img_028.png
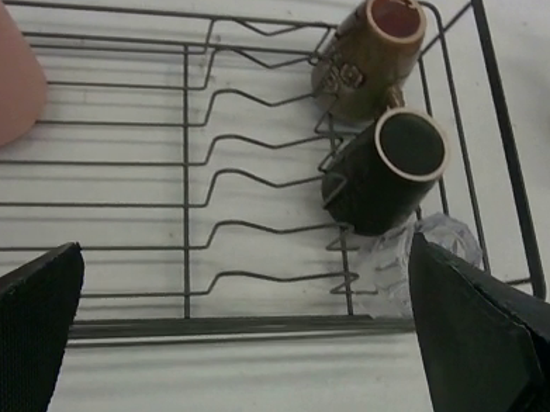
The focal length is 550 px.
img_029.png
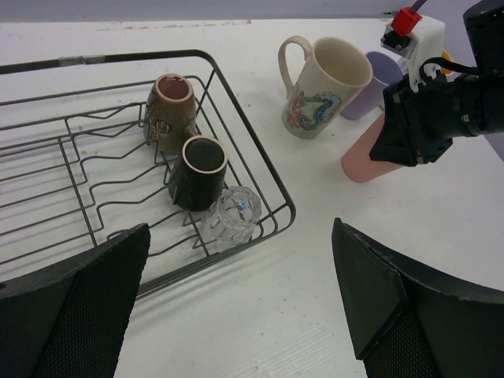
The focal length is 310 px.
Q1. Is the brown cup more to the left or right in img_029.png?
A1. Left

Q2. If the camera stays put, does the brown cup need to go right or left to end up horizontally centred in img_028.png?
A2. Left

